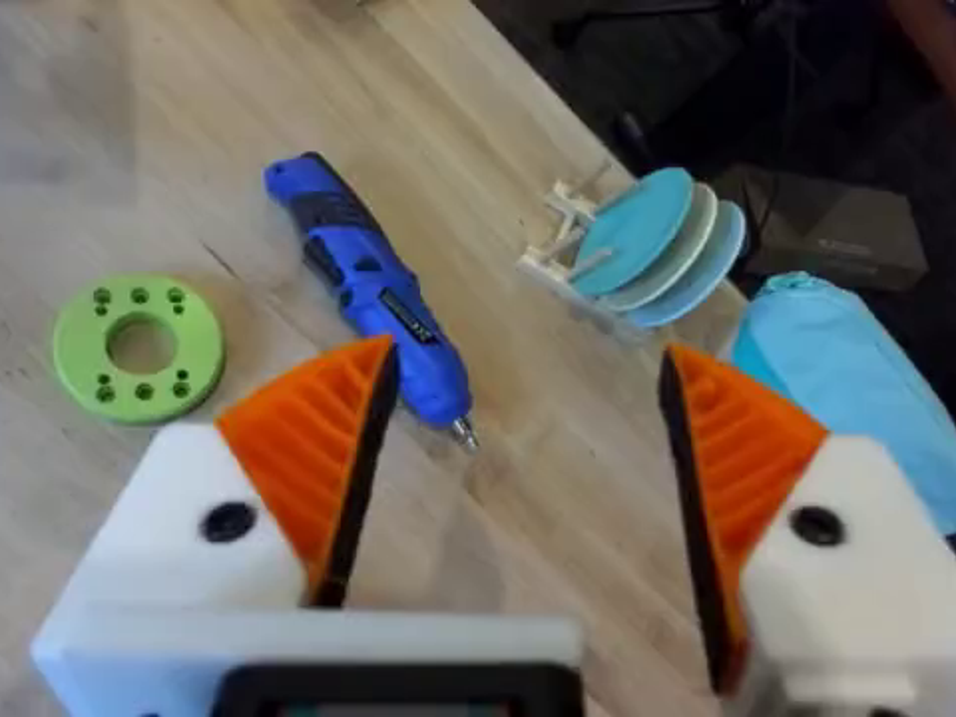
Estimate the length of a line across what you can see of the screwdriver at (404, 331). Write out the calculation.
Actual size ≈ 22.4 cm
Edge pixels: (287, 160), (473, 433)
Size in the image = sqrt((473 - 287)^2 + (433 - 160)^2) = 330 px
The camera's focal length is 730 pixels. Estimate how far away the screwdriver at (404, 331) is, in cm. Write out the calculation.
Depth = focal length * actual size / size in the image = 730 * 22.4 / 330 = 49.6 cm
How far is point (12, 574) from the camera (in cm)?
38.9
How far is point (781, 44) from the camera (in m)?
1.43
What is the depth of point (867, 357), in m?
0.52
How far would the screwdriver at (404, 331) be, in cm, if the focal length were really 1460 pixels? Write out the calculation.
Depth = focal length * actual size / size in the image = 1460 * 22.4 / 330 = 99.1 cm
